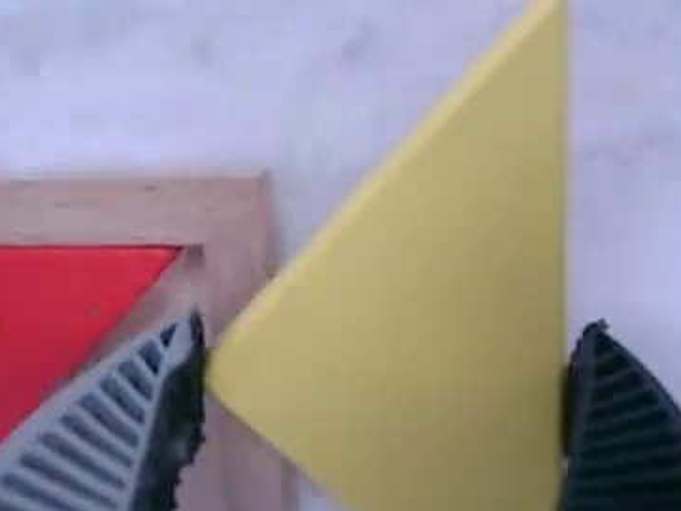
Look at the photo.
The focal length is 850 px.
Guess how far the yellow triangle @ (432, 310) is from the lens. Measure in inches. 4.5
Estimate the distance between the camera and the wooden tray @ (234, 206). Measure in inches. 4.9
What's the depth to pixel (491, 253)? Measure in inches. 4.5
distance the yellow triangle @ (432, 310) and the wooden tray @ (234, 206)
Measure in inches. 1.3
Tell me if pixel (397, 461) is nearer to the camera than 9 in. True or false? true
